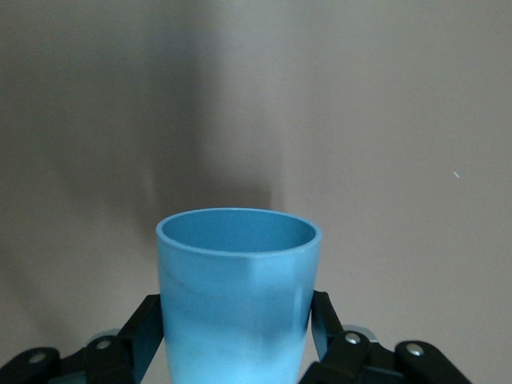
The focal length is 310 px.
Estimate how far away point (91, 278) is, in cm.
19.9
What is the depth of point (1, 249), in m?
0.191
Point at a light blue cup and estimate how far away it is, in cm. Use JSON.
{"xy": [237, 267], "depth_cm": 11.8}
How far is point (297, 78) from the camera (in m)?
0.215
